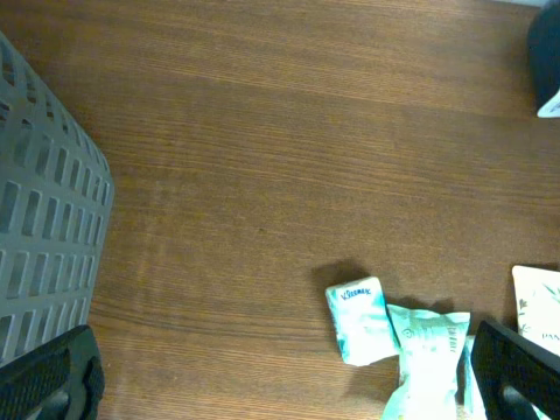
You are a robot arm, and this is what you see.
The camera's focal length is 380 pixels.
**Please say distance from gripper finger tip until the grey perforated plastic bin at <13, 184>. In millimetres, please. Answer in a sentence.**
I'd put it at 194 mm.

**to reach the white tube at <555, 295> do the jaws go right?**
Yes.

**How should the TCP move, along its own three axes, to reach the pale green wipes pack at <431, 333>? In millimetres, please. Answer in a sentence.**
It's 133 mm to the right, 185 mm down and 196 mm forward in the gripper's frame.

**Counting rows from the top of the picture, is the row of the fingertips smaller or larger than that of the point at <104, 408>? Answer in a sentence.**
The row number is smaller for the fingertips.

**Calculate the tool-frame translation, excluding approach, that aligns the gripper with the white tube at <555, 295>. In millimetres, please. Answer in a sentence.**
The sideways and vertical offset from the gripper's axis to the white tube at <555, 295> is 274 mm to the right and 175 mm down.

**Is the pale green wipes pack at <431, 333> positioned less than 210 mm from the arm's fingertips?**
No.

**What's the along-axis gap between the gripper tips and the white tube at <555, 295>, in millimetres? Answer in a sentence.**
It's 237 mm.

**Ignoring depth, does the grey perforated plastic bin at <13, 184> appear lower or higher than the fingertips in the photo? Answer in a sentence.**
The grey perforated plastic bin at <13, 184> is higher in the photo.

